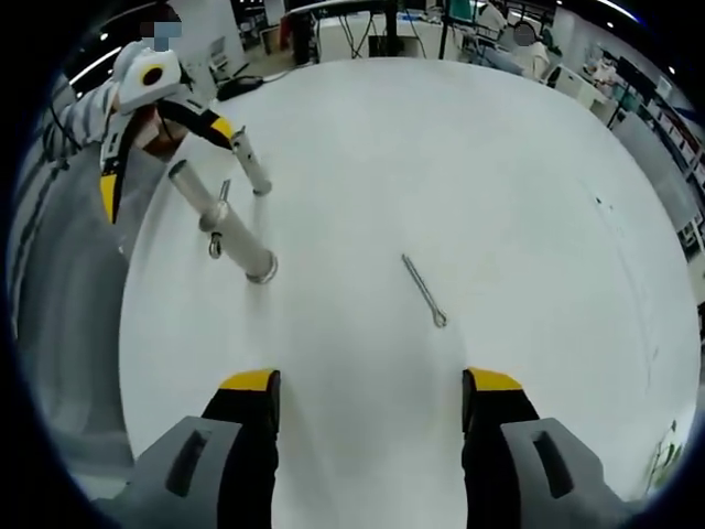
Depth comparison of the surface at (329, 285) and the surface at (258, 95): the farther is the surface at (258, 95).
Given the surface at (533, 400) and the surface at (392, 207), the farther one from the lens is the surface at (392, 207).
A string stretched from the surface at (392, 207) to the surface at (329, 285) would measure 76 millimetres.
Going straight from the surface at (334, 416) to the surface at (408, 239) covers 124 millimetres.
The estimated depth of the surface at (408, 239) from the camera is 160 millimetres.
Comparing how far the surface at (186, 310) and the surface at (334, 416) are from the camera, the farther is the surface at (186, 310).
